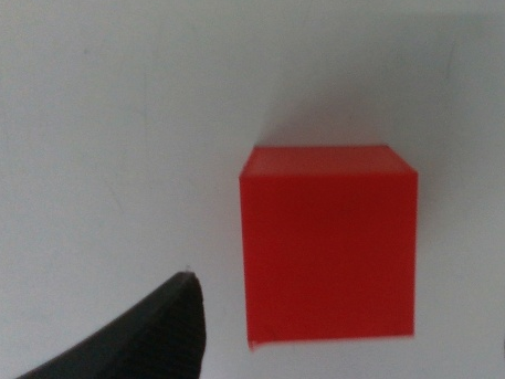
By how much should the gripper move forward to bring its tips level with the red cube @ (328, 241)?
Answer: 2.1 centimeters.
